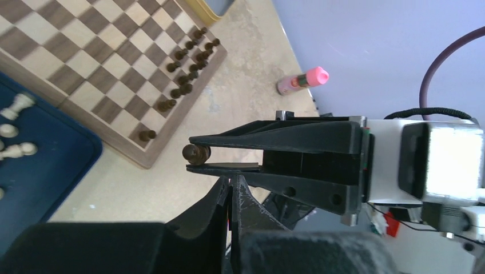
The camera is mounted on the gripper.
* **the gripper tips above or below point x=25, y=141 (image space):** Below
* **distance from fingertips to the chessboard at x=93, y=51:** 31.6 cm
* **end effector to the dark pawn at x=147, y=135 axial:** 16.9 cm
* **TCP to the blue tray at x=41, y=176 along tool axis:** 9.1 cm
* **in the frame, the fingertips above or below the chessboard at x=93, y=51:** Below
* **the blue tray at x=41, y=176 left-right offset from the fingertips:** Left: 25.1 cm
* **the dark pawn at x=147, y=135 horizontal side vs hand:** Left
